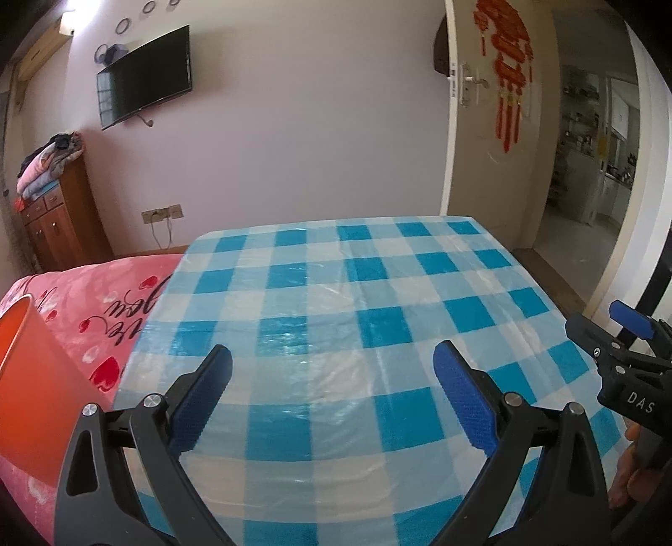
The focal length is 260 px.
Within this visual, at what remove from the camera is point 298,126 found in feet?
3.90

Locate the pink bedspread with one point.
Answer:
(105, 294)

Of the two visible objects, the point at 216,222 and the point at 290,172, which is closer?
the point at 290,172

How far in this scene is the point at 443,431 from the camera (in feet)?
0.58

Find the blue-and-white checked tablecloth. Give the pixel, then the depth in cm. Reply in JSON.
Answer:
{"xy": [336, 294], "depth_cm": 32.8}

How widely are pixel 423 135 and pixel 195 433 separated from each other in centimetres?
152.7

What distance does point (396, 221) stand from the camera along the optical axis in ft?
1.62

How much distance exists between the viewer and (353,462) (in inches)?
6.48

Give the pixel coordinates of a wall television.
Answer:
(145,76)

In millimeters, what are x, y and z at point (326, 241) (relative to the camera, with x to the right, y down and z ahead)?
(-9, -56, 436)

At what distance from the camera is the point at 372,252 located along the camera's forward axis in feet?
1.33

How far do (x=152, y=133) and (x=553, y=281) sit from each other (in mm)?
2688

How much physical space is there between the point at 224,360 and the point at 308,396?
0.14 meters

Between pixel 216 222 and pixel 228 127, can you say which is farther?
pixel 216 222

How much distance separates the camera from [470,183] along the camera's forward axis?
103.7cm

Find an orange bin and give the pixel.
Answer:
[30, 387]

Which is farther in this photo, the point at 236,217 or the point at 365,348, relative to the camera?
the point at 236,217

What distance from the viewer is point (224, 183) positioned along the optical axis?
1345 mm

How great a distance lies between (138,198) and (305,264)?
1.65 m

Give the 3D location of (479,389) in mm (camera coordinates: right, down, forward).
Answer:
(50, 39, 71)

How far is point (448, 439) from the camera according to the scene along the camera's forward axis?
0.17m
